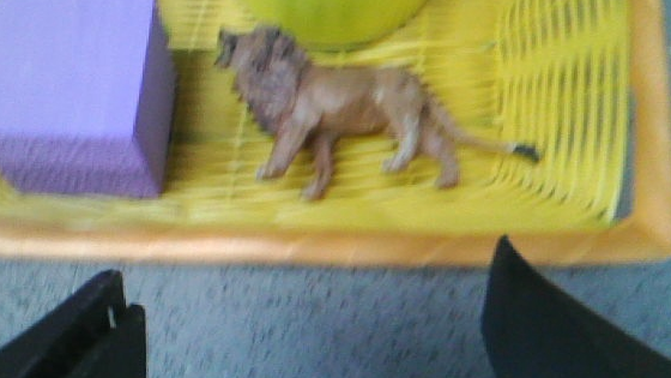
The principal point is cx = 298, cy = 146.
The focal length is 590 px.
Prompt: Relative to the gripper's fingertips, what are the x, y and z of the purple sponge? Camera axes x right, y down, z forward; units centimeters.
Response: (-8.3, -4.8, 9.1)

